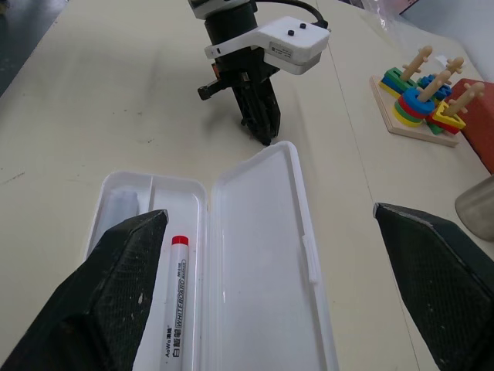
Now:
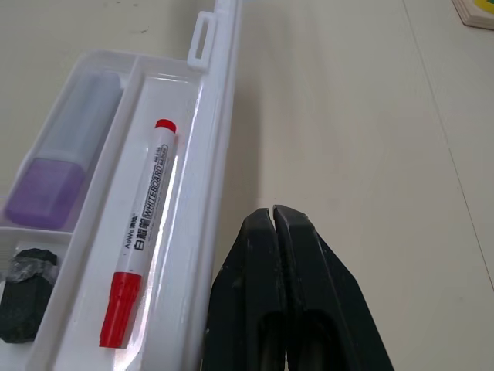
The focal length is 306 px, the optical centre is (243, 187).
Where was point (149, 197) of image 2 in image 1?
[178, 309]
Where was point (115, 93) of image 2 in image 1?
[134, 209]
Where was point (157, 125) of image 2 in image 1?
[173, 241]
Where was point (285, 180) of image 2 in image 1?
hidden
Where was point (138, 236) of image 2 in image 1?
[174, 345]
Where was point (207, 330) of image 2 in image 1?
on the gripper
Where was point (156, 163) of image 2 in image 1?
[179, 278]
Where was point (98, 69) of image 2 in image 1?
[119, 186]
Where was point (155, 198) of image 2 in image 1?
[182, 309]
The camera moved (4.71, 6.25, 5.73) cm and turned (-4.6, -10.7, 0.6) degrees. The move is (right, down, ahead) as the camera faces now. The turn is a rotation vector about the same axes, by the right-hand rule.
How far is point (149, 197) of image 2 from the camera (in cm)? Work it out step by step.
Match in image 1: (178, 309)
Lens distortion: small
Corrected for the turn = (178, 309) rotated by (4.6, 10.7, -0.6) degrees = (238, 279)
Disparity in x = 238 - 149 = 89 px
Pixels from centre = 238 - 243 = -5 px
Depth = (focal length · move right - pixels from centre · move ahead) / disparity = (306 · 4.71 - (-5) · 5.73) / 89 = (1441.26 - (-28.65)) / 89 = 1469.91 / 89 = 16.5 cm
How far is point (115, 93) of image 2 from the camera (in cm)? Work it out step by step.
Match in image 1: (134, 209)
Lens distortion: small
Corrected for the turn = (134, 209) rotated by (4.6, 10.7, -0.6) degrees = (195, 185)
Disparity in y = 185 - 93 = 92 px
Pixels from centre = 185 - 187 = -2 px
Depth = (focal length · move down - pixels from centre · move ahead) / disparity = (306 · 6.25 - (-2) · 5.73) / 92 = (1912.5 - (-11.46)) / 92 = 1923.96 / 92 = 20.9 cm
